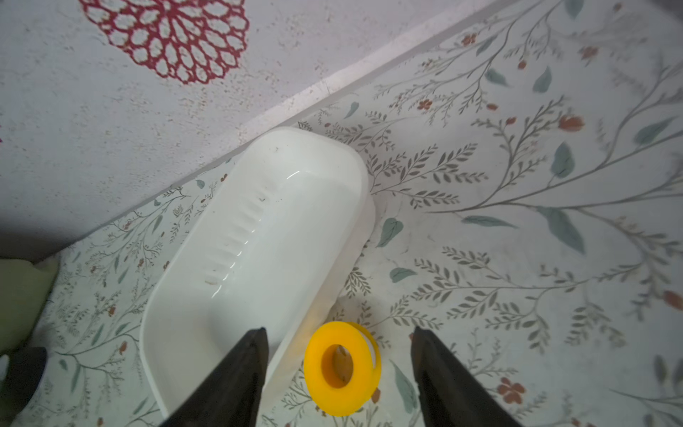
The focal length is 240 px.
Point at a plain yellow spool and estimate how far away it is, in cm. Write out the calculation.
Position in the image: (340, 399)
Endpoints: (303, 368), (381, 368)
Span in the image = 381 - 303 = 78 px
Physical span: about 6.2 cm
Depth = focal length * physical span / span in the image = 240 * 6.2 / 78 = 19.1 cm
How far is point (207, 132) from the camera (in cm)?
40.8
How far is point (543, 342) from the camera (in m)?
0.161
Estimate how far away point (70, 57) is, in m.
0.294
